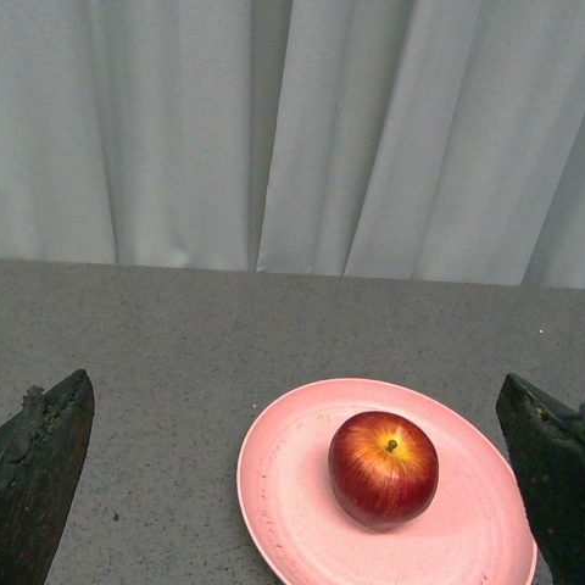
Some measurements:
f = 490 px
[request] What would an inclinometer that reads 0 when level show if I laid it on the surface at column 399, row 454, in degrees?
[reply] 9
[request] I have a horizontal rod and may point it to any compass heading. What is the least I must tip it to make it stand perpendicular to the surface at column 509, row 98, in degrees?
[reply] 2
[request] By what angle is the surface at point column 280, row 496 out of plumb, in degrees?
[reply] 87
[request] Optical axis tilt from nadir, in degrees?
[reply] 58
